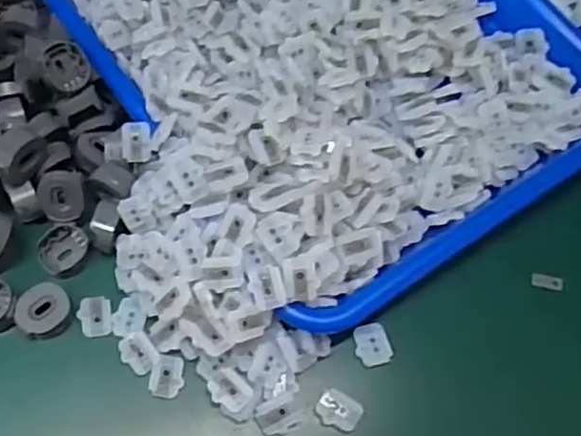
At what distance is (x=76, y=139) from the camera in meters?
0.370

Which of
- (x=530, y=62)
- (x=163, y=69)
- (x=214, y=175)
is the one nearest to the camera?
(x=214, y=175)

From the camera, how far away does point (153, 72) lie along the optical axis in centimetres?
38.2

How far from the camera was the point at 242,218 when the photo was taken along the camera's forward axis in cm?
33.8

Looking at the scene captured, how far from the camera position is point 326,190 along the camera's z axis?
0.348 meters

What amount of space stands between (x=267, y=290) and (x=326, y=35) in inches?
6.70

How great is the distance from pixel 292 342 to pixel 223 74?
0.164 metres

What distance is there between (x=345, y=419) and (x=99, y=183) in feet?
0.596

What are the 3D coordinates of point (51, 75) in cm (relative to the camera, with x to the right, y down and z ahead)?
(-13.6, -8.1, 36.9)

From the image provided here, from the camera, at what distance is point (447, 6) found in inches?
16.94

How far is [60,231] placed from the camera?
356mm

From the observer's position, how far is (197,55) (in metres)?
0.389

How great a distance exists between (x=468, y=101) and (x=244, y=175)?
15.1cm

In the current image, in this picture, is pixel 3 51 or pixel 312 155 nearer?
pixel 312 155

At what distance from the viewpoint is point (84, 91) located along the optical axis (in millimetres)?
367

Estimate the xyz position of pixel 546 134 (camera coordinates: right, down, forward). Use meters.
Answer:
(0.143, -0.047, 0.409)

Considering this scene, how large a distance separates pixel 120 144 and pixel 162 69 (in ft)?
0.172

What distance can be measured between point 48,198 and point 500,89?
0.271 meters

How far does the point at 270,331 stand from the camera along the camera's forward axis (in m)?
0.346

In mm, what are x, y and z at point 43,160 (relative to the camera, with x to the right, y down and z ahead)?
(-136, -32, 355)

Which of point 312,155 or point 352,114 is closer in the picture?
point 312,155

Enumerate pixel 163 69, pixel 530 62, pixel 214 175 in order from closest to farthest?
pixel 214 175 < pixel 163 69 < pixel 530 62

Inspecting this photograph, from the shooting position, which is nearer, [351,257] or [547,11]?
[351,257]
